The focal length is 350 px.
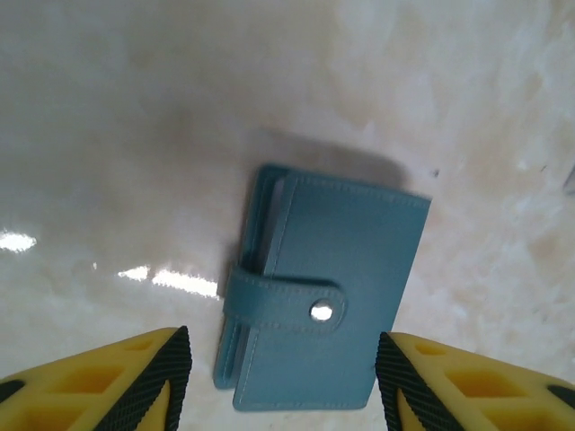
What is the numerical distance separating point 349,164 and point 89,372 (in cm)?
12.1

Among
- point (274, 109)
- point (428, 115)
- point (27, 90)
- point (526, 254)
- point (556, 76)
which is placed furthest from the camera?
point (526, 254)

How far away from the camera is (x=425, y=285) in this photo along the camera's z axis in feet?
0.623

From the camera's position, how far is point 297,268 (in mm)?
136

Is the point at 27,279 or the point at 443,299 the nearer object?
the point at 27,279

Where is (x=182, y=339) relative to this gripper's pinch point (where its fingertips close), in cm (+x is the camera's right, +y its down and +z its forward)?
(-2.6, -0.4, -0.5)

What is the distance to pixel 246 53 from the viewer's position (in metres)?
0.129

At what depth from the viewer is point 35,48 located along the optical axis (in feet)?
0.353

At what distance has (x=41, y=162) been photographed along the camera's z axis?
0.116 m

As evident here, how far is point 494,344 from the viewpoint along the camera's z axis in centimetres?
22.5

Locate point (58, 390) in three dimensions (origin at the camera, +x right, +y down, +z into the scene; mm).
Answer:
(-40, 31, 63)

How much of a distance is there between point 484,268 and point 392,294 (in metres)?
0.085

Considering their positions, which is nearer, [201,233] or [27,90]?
[27,90]

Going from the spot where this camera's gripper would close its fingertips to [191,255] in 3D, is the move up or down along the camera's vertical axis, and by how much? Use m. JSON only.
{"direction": "up", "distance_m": 0.019}

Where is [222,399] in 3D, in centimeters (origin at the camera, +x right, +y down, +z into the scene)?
(-2.8, 8.5, 16.5)

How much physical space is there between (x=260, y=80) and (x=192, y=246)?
0.069 meters

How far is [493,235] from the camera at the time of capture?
0.198 meters

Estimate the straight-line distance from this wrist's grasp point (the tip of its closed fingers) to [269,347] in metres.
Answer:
0.051

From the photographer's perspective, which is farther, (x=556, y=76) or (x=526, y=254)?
(x=526, y=254)

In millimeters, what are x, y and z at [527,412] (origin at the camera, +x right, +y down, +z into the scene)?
(41, 32, 58)

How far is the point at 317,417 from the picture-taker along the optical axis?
18.9cm

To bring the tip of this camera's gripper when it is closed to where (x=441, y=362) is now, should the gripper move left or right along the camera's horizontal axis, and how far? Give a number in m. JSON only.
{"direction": "right", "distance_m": 0.032}

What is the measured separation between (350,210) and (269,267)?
0.038m

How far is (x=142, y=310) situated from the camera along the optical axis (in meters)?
0.141

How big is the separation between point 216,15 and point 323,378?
15.1 centimetres

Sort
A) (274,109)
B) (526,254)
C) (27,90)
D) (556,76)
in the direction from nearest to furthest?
(27,90), (274,109), (556,76), (526,254)

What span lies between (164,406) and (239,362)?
2.78 inches
